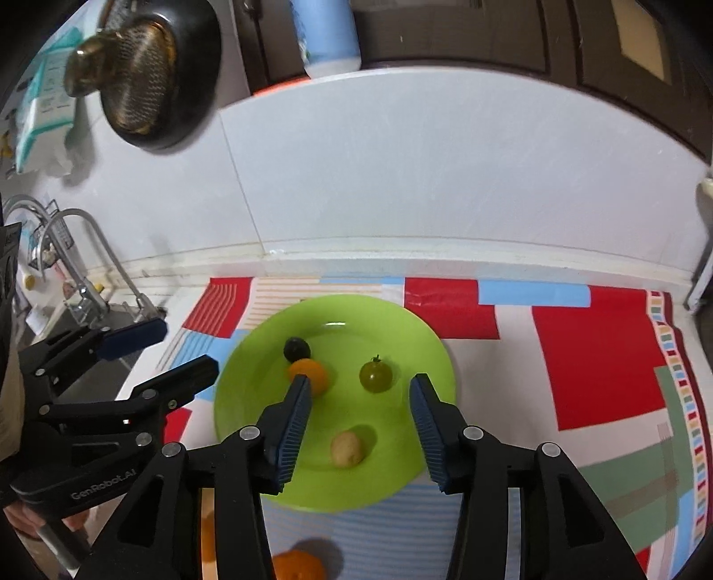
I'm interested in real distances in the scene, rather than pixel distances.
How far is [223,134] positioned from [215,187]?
74 millimetres

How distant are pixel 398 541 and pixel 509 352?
0.659 feet

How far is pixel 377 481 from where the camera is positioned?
16.6 cm

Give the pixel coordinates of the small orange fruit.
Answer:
(312,373)

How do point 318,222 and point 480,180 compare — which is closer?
point 480,180

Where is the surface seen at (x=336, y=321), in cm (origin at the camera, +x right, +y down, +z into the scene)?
(-2.6, 1.6, 28.7)

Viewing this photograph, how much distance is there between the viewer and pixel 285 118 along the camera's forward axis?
22.0 cm

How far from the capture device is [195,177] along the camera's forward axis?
0.280 metres

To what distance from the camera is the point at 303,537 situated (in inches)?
5.84

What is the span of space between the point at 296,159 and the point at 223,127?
0.325 ft

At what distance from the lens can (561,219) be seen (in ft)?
0.775

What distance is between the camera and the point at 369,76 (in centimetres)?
18.1

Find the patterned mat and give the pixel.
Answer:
[602,356]

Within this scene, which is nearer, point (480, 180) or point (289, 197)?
point (480, 180)

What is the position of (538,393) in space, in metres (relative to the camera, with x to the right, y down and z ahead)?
(0.164, 0.080, 0.205)

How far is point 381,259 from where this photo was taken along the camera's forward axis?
311 mm

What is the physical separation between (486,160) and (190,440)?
40.3 centimetres

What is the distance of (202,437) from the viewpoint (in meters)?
0.215

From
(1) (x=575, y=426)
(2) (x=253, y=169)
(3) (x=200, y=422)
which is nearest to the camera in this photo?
(1) (x=575, y=426)
